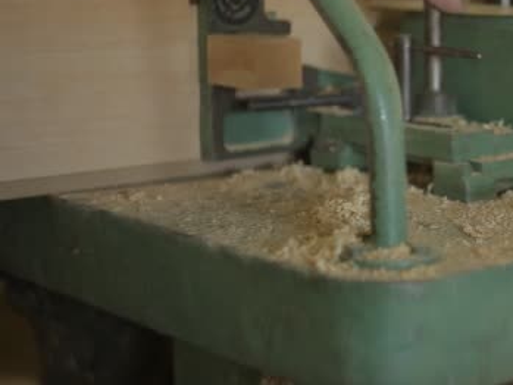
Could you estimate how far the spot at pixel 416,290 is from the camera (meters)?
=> 1.16
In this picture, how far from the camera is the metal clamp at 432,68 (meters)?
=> 1.53
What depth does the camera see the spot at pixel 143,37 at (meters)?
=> 1.50
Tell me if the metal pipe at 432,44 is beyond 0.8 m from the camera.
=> yes
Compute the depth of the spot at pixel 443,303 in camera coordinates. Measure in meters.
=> 1.17
